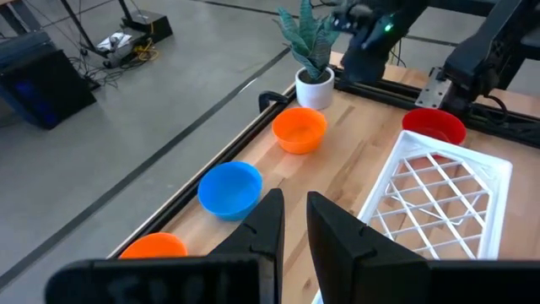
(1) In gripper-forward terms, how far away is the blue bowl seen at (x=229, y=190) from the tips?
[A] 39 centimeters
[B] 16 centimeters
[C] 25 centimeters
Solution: [A]
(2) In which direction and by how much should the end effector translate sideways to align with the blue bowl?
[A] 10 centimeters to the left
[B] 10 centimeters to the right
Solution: [A]
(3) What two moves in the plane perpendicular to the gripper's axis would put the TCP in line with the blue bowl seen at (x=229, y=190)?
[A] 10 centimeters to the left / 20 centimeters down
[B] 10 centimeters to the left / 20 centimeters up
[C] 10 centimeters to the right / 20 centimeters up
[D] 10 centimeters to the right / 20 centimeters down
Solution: [A]
